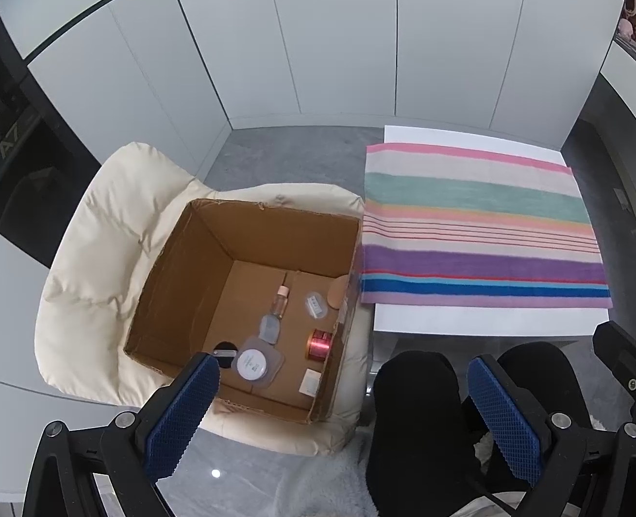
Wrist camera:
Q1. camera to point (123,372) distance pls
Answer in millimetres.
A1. Around 424mm.

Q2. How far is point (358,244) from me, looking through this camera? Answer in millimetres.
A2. Around 389mm.

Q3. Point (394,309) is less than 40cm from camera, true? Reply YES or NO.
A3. NO.

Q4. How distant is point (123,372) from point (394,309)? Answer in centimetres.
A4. Around 50.8cm.

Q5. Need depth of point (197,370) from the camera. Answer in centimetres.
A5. Around 9.5cm.

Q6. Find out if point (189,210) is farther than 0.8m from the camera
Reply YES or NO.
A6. NO.

